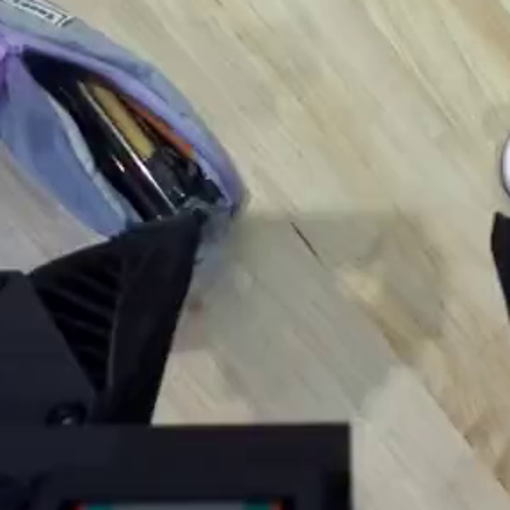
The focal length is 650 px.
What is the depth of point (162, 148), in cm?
40.5
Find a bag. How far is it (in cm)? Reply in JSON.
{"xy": [96, 125], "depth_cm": 39.5}
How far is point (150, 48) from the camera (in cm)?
43.7
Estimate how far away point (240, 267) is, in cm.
44.1
